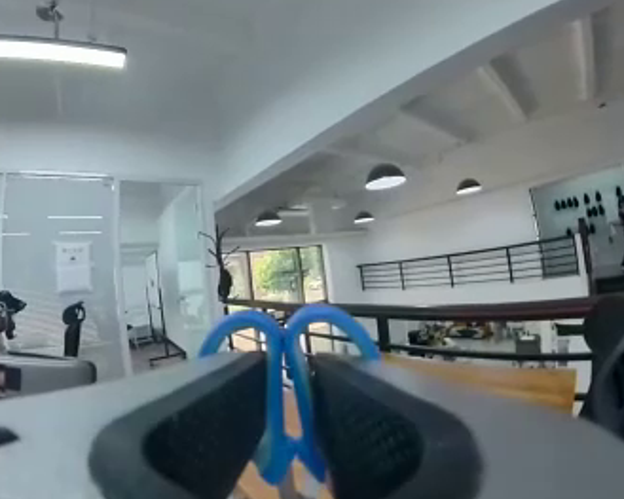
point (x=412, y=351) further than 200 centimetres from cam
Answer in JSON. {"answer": false}
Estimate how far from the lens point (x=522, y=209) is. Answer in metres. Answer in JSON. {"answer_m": 5.913}
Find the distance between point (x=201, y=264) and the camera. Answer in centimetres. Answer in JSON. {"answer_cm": 313.6}
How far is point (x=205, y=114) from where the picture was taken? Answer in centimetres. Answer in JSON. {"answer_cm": 311.1}
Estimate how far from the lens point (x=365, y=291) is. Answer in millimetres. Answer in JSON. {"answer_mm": 8901}
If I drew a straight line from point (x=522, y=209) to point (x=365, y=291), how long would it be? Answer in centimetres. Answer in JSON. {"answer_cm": 495.1}
